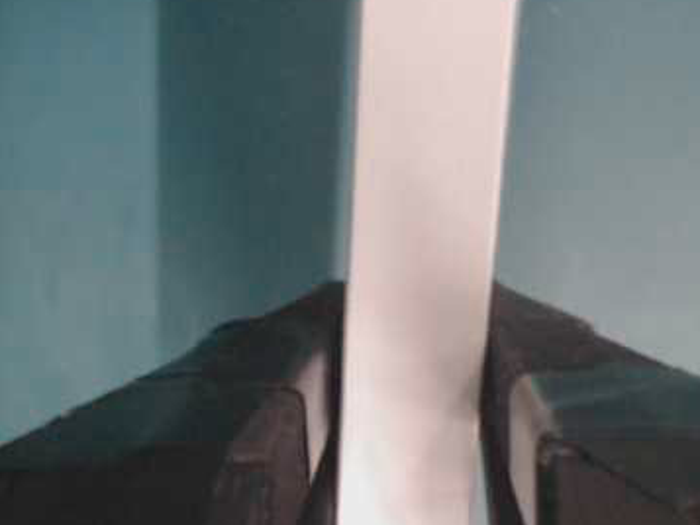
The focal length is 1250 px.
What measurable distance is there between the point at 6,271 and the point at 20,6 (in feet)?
0.157

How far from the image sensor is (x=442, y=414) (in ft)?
0.451

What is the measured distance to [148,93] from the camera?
0.220m

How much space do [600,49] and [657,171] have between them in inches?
1.01

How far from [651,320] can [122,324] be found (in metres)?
0.100

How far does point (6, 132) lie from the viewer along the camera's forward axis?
22.4 cm

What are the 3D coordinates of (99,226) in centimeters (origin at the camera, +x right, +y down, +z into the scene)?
(-4.5, -0.7, 22.7)

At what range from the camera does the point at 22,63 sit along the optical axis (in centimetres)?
22.1

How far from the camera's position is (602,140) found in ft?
0.746

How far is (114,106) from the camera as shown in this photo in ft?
0.725

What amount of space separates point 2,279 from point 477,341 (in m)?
0.123

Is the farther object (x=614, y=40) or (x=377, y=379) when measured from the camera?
(x=614, y=40)

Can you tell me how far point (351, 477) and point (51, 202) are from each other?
0.354 feet

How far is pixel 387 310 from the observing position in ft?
0.438

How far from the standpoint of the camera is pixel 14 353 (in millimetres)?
234

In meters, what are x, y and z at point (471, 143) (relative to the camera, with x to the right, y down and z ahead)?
(0.013, -0.012, 0.129)

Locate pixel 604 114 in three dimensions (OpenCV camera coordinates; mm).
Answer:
(47, -27, 226)

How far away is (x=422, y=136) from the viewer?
5.05 inches
